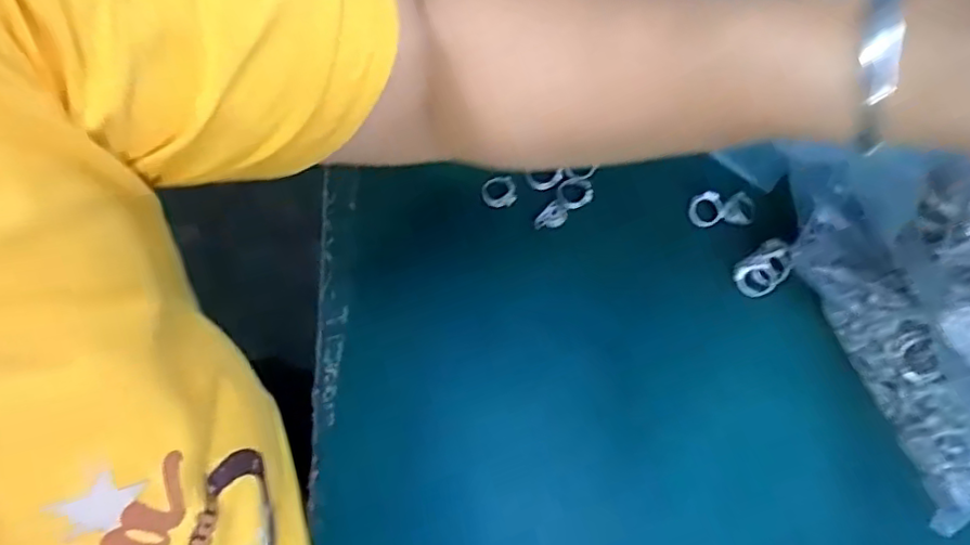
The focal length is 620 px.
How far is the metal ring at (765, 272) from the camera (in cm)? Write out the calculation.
Endpoints: (737, 288), (790, 247)
True span ≈ 4.2 cm
Apparent span = √((790 - 737)² + (288 - 247)²) = 67 px
Distance = focal length × true span / apparent span = 620 × 4.2 / 67 = 38.9 cm
